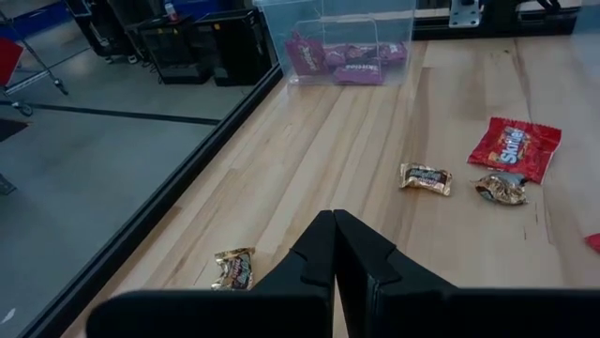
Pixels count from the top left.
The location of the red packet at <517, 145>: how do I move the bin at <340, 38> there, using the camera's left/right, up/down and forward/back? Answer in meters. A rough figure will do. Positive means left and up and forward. [-0.17, -0.18, -0.14]
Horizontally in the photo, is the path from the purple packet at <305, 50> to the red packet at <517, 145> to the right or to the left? right
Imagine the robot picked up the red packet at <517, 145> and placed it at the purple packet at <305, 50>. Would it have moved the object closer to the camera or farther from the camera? farther
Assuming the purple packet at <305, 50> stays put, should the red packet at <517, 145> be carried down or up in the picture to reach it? up
